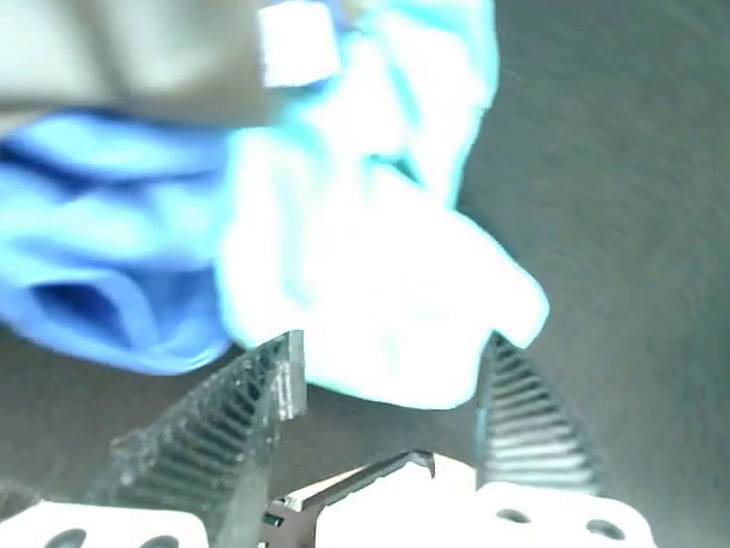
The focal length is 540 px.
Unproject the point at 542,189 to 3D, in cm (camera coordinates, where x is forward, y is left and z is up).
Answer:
(19.8, -6.4, 3.0)

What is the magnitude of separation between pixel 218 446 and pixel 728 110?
0.676ft

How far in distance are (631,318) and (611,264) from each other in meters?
0.024

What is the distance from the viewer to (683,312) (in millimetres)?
213

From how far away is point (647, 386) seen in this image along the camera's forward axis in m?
0.219

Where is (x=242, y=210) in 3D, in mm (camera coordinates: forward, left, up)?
(153, 34, 18)

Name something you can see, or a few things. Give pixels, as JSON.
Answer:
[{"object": "blue shirt", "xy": [86, 267]}]

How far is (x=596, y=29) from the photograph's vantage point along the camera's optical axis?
18.7cm

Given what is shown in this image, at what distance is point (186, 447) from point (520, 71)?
0.161m

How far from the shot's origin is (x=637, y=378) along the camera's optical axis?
218 mm

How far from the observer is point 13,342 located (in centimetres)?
21.7

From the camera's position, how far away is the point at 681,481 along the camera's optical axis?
22.7 cm

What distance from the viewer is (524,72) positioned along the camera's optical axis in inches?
7.38

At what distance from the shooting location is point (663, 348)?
0.216 m

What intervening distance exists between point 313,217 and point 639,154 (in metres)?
0.125
